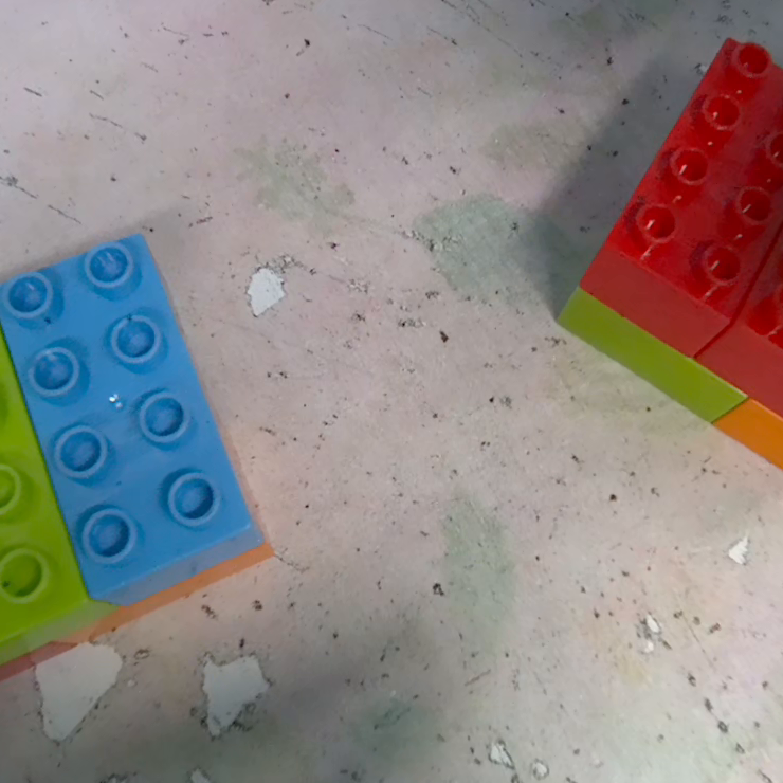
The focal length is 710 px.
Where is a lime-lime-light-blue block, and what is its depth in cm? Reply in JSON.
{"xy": [155, 511], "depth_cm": 13.2}
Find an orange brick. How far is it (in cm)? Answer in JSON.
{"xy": [754, 423], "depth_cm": 17.3}
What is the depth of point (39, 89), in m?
0.196
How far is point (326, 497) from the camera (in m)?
0.174
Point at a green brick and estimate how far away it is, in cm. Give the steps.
Position in the image: (593, 322)
Endpoints: (567, 304), (730, 410)
Size in pixels = sqrt((730 - 567)^2 + (410 - 304)^2) = 194 px
True size: about 4.7 cm
Distance from the camera = focal length * true size / size in pixels = 710 * 4.7 / 194 = 17.2 cm
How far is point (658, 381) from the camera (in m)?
0.184
